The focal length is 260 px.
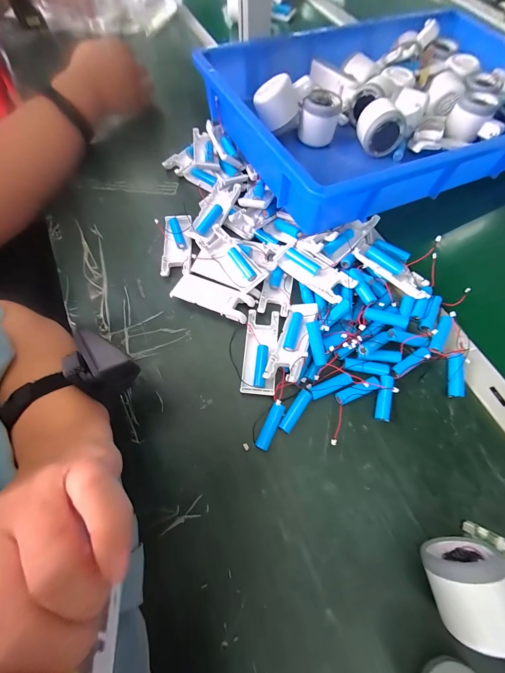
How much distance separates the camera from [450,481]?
0.268 meters

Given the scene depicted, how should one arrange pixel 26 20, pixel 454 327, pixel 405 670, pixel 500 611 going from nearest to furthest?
pixel 500 611, pixel 405 670, pixel 454 327, pixel 26 20

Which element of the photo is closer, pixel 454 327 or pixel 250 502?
pixel 250 502

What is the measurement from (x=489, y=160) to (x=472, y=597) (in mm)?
472

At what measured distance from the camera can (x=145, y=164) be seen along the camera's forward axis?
44.8 centimetres

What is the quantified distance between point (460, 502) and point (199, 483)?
0.264 metres

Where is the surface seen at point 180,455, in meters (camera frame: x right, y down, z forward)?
(-0.078, 0.129, 0.281)

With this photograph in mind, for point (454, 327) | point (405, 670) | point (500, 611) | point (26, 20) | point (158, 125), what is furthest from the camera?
point (26, 20)

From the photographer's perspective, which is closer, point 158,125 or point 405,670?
point 405,670

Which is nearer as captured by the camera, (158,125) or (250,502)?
(250,502)

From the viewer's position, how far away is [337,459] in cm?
27.7

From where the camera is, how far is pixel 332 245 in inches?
13.47

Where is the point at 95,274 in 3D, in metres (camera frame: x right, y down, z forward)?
(-0.221, -0.087, 0.364)

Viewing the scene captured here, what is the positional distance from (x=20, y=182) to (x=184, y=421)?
0.424m

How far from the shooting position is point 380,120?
0.368 m

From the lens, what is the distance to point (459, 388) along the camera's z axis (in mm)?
289

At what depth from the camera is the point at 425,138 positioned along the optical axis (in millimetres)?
396

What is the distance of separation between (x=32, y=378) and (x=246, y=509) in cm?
22.8

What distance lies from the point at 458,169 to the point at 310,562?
482 mm

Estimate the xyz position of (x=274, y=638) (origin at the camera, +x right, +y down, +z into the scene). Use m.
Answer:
(0.019, 0.261, 0.224)

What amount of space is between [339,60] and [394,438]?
2.148 ft

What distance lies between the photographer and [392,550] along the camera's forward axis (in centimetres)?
24.6

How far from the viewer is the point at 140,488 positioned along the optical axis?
0.260 metres
